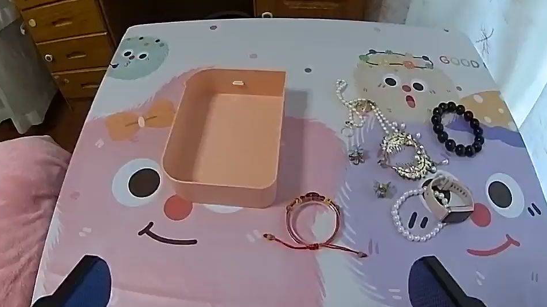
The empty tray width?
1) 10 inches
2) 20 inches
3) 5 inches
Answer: 3
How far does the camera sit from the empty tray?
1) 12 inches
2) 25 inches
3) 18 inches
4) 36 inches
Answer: 3
